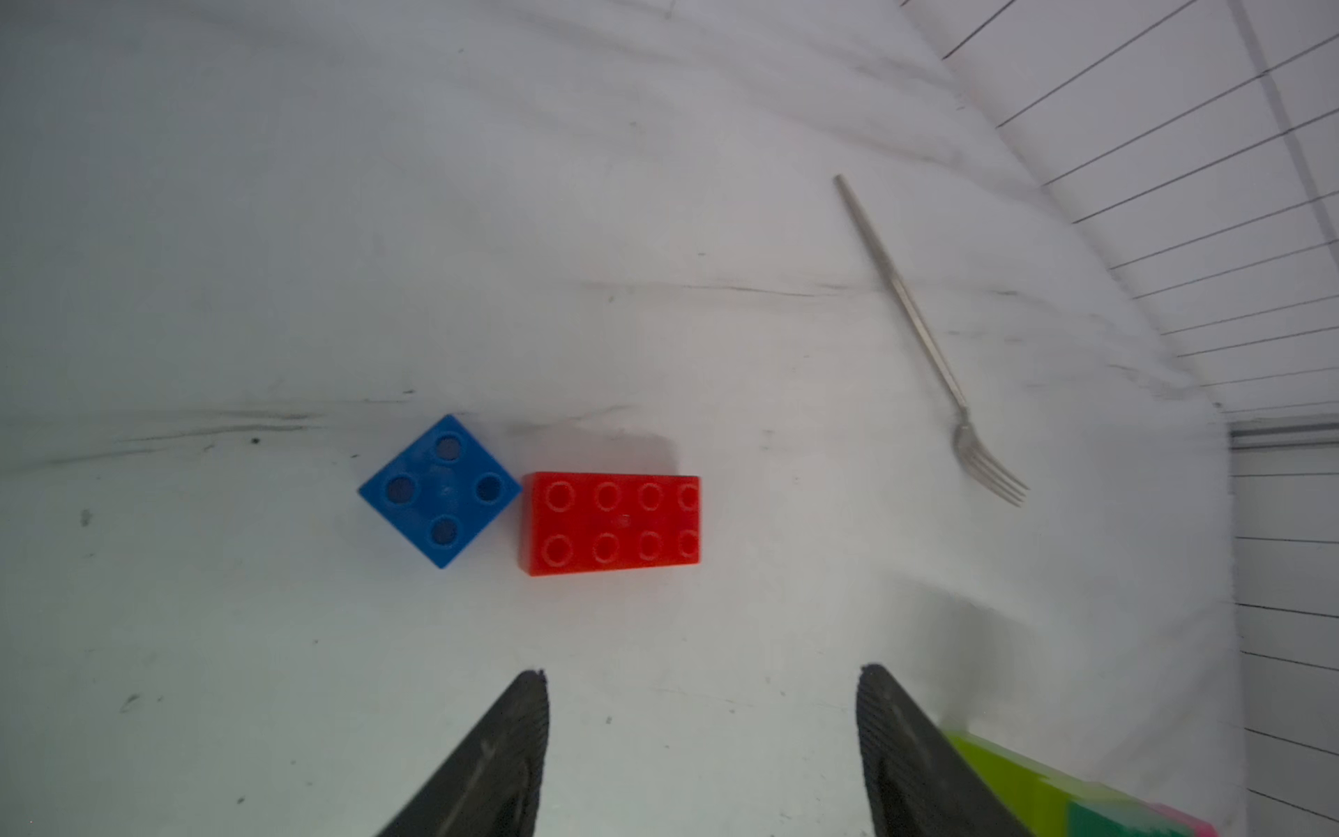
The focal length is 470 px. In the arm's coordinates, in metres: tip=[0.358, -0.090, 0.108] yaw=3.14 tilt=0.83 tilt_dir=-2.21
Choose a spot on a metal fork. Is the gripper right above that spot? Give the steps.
Metal fork: pixel (983, 466)
Where the gripper would land: (559, 609)
Error right in the picture ~ 0.293 m
Error up in the picture ~ 0.058 m
Picture right, in the arm's axes = (cos(yaw), sin(yaw)) = (cos(3.14), sin(3.14)) = (-1.000, 0.002)
Picture up, in the arm's axes = (-sin(yaw), cos(yaw)) = (-0.002, -1.000)
Move = error right * picture right + error up * picture up = 0.293 * (-1.000, 0.002) + 0.058 * (-0.002, -1.000) = (-0.293, -0.057) m
Goal = tip + move = (0.358, -0.090) + (-0.293, -0.057) = (0.065, -0.147) m
Length of the move = sqrt((-0.293)**2 + (-0.057)**2) = 0.298 m
Lined up (within 0.02 m)? 0.298 >= 0.02, so no
